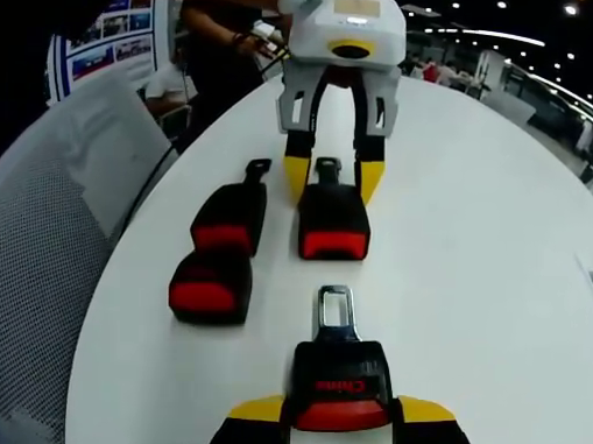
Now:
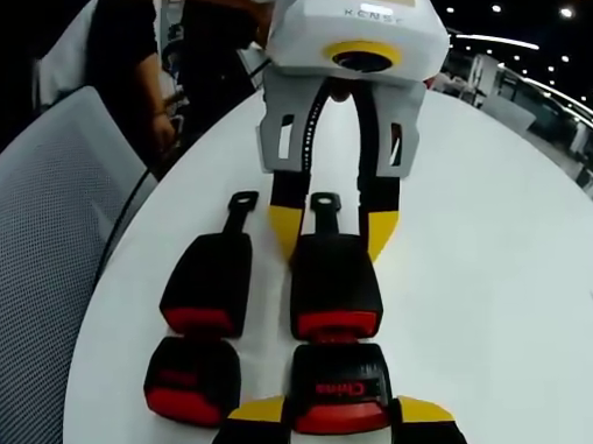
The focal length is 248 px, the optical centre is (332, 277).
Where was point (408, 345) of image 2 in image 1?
[393, 270]
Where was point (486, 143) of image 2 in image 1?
[483, 132]
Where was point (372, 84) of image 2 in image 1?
[361, 70]
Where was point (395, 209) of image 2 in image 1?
[381, 160]
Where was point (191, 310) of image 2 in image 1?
[217, 228]
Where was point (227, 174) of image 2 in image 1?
[245, 144]
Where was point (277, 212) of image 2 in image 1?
[290, 161]
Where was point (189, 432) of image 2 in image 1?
[200, 334]
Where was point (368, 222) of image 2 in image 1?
[361, 171]
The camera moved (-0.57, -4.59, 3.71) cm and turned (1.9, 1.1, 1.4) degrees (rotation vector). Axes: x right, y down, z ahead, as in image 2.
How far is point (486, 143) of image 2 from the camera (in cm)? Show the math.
In image 1: (483, 132)
Lens distortion: too large to triangulate
Estimated depth ≈ 49.9 cm
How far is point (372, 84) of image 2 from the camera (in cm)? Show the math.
In image 1: (361, 70)
Lens distortion: too large to triangulate
Estimated depth ≈ 10.6 cm
